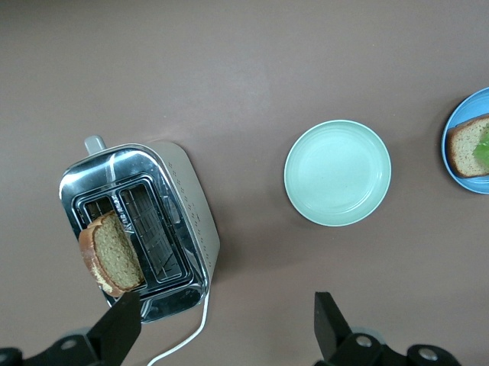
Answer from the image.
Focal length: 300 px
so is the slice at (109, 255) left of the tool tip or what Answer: yes
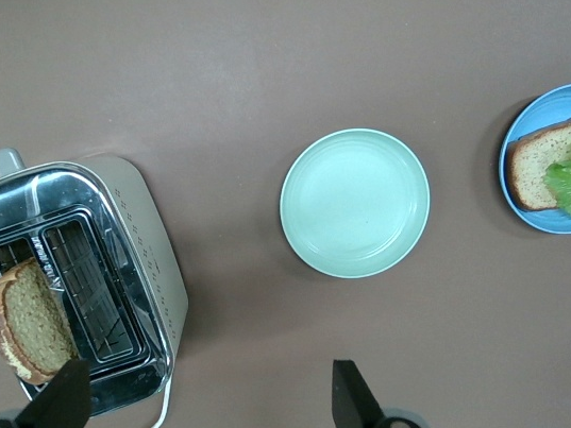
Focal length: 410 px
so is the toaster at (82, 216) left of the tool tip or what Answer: yes
